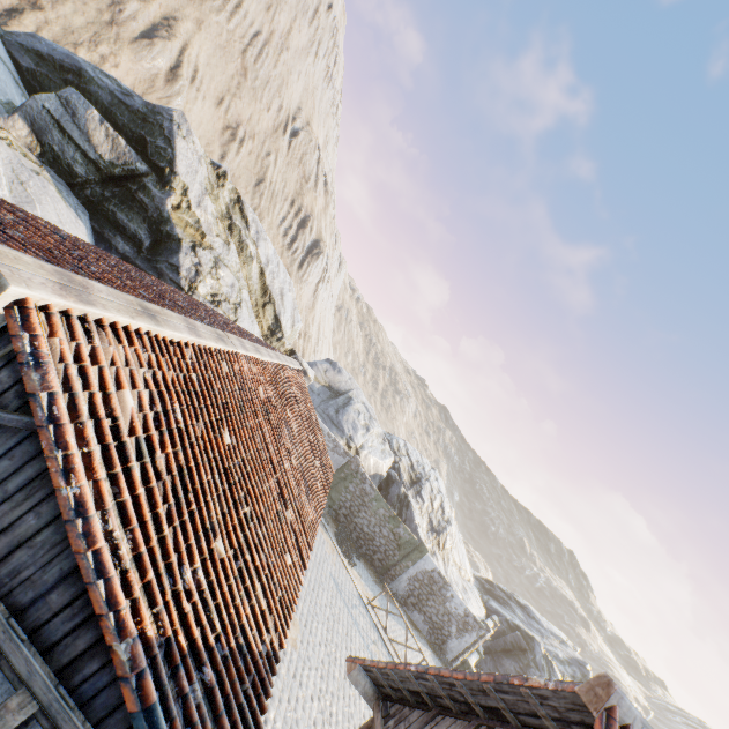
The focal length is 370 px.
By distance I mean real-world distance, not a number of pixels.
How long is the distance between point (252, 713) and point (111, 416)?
125 inches

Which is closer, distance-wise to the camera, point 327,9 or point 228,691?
point 228,691

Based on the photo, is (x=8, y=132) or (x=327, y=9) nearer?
(x=8, y=132)

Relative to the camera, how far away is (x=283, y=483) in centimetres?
707

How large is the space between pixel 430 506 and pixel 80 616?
30.6 metres

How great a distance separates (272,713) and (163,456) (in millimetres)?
8136

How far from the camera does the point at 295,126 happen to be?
4935 cm

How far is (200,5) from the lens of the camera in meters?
33.0

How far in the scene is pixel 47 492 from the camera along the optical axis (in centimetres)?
254

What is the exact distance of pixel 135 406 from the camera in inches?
134

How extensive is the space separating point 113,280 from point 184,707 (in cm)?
470

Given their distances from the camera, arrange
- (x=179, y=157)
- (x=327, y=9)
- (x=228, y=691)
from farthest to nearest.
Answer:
(x=327, y=9) > (x=179, y=157) > (x=228, y=691)

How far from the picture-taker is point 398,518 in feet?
71.2

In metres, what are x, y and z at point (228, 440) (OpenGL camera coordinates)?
(-1.91, -1.06, -5.15)

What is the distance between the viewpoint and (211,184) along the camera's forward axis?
17.1 m

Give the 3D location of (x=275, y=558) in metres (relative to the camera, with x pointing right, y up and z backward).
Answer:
(-1.32, -2.87, -5.47)

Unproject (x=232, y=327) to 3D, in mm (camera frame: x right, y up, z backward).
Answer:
(-3820, 1071, -10666)

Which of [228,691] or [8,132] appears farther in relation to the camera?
[8,132]

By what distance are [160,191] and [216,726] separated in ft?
53.0

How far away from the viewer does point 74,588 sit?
8.22ft

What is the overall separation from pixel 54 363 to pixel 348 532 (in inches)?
812

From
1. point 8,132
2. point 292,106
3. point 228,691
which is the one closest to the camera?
point 228,691

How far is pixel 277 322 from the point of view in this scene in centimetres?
2011
